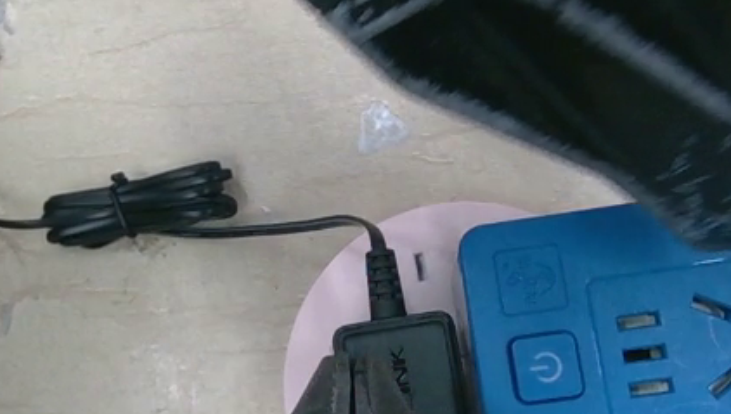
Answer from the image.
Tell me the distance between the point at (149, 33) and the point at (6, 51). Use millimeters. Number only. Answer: 56
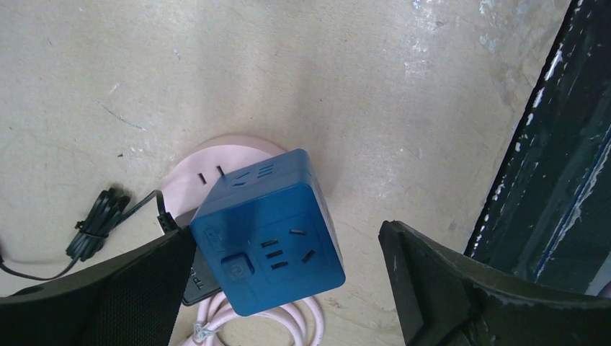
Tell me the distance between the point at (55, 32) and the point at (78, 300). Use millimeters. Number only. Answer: 198
